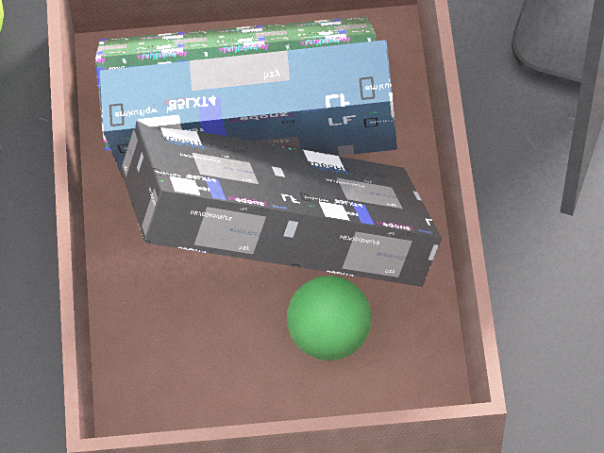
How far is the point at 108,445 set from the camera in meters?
1.37

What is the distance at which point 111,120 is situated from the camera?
1441 mm

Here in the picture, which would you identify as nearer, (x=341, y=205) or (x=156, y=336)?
(x=341, y=205)

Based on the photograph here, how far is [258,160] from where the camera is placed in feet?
4.74

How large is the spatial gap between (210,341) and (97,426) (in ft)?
0.31

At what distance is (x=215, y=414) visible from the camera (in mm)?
1503

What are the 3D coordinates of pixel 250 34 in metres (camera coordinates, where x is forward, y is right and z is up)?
(1.563, -0.035, 0.129)

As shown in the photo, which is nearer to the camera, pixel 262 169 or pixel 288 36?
pixel 262 169

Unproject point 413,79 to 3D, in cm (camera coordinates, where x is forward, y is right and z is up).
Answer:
(162.3, 7.8, 10.2)

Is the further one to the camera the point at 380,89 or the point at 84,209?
the point at 84,209

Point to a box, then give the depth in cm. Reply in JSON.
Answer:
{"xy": [278, 205], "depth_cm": 139.9}

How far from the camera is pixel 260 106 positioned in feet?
4.71

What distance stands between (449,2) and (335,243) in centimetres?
30.7

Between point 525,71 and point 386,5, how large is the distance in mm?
110

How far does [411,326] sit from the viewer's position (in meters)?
1.53

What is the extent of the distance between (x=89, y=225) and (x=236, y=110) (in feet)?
0.60

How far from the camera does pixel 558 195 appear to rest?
1580 mm

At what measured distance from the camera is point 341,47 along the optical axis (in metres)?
1.45
